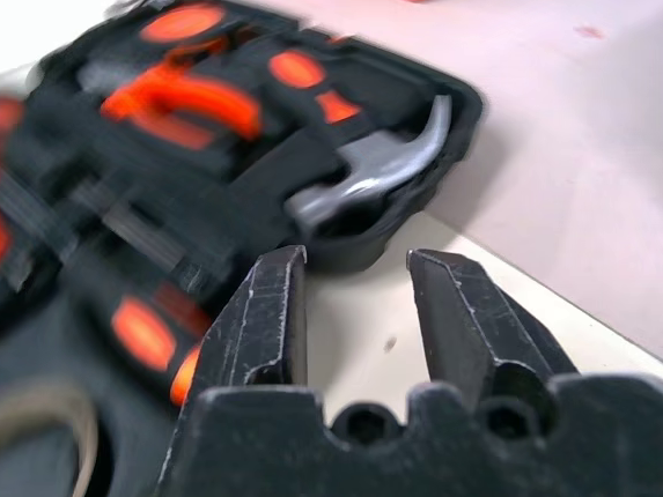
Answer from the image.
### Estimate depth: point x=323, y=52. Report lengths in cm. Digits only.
25.7

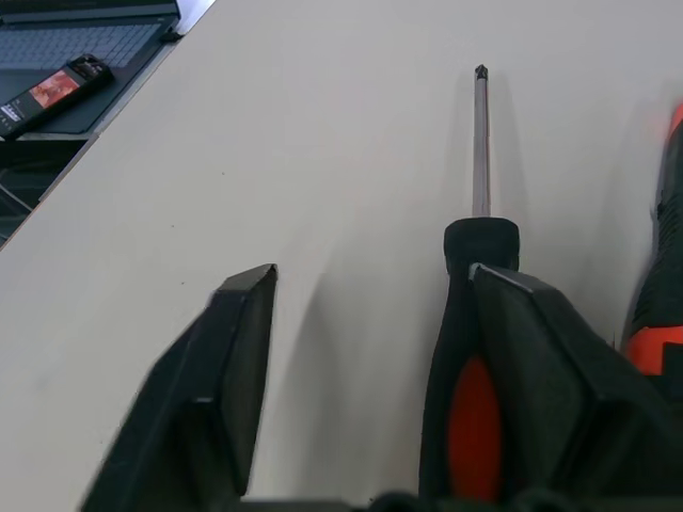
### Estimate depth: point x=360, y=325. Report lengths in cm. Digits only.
12.0

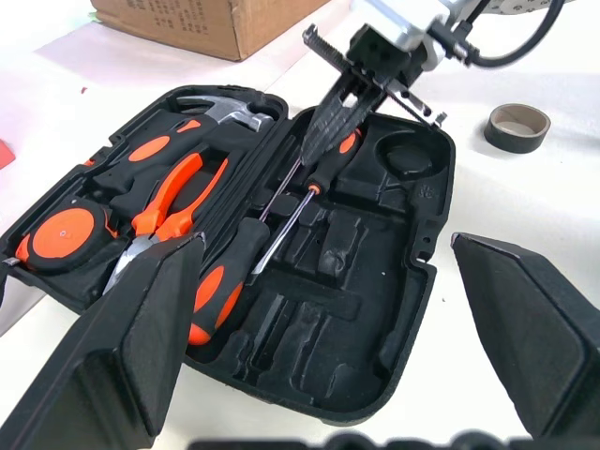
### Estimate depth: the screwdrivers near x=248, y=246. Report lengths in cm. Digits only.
23.6

